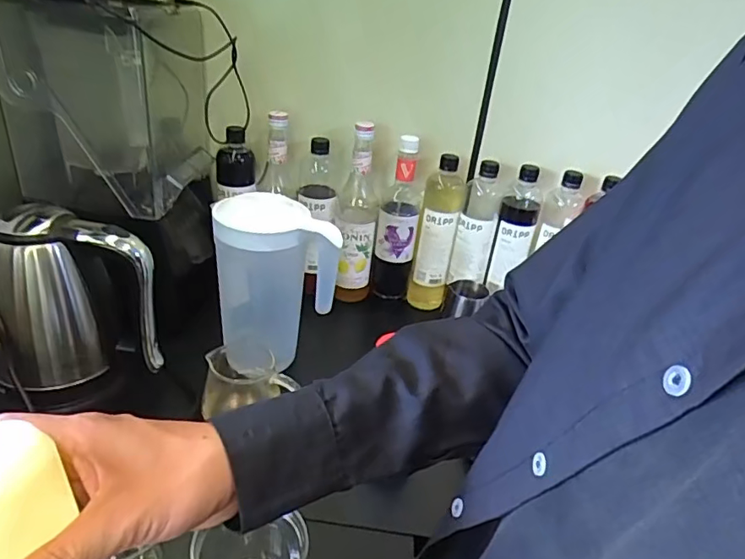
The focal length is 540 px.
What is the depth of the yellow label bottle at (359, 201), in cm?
90.7
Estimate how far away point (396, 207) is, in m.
0.898
